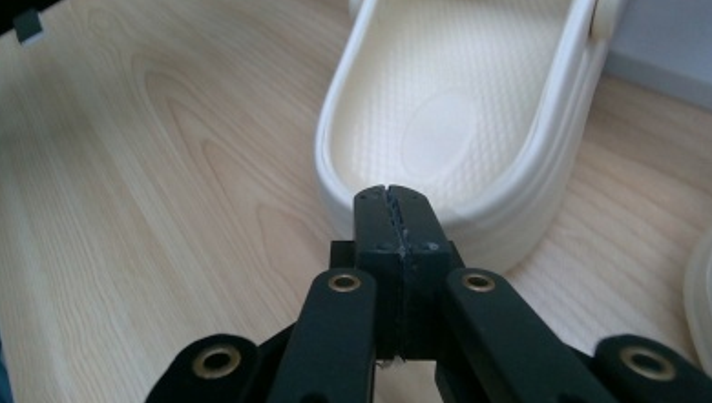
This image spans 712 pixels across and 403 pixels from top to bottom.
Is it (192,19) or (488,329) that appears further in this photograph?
(192,19)

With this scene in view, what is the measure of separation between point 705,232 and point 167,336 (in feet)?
0.68

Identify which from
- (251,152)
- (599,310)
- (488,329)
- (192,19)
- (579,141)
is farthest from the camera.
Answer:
(192,19)

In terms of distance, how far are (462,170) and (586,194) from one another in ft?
0.16

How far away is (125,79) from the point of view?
0.26m

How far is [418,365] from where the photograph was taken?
0.441 feet

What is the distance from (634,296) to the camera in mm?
133

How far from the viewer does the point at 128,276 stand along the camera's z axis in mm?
182

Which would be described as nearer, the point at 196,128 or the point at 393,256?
the point at 393,256

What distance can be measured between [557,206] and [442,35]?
0.10 metres

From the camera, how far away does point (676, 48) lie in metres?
0.17

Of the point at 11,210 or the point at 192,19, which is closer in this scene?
the point at 11,210

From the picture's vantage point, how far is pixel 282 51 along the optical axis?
0.24m

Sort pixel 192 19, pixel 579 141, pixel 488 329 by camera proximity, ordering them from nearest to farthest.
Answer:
pixel 488 329
pixel 579 141
pixel 192 19

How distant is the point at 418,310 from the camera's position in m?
0.08

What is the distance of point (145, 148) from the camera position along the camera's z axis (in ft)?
0.73

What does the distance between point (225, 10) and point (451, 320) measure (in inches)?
11.20

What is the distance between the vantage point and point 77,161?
9.08 inches

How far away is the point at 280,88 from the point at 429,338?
0.18 meters

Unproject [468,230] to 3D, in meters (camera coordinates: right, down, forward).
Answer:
(0.030, 0.008, 0.107)

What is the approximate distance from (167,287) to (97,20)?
0.26 metres

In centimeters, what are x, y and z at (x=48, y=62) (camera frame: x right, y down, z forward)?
(-23.2, -10.5, 29.5)

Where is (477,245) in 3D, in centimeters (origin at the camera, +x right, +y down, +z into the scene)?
(3.5, 1.3, 11.4)
